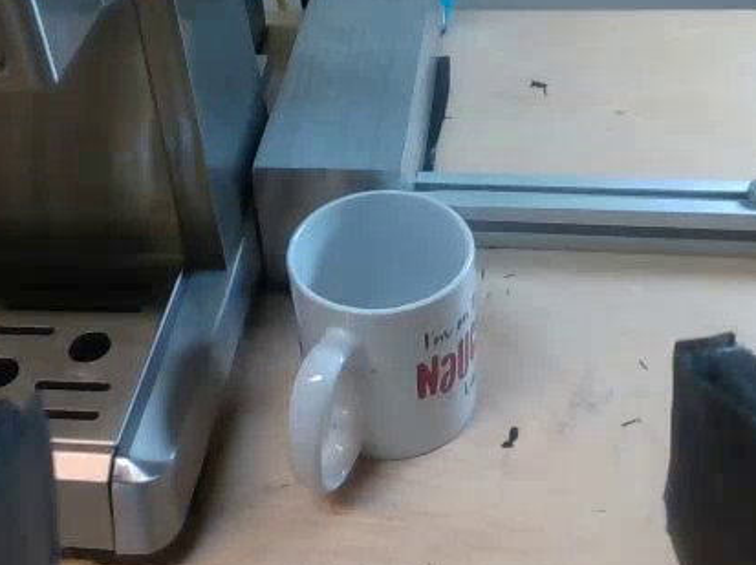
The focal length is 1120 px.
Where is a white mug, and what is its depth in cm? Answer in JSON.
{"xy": [383, 258], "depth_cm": 52.1}
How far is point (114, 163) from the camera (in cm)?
51.9
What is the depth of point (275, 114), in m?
0.590
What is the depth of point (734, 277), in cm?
57.9
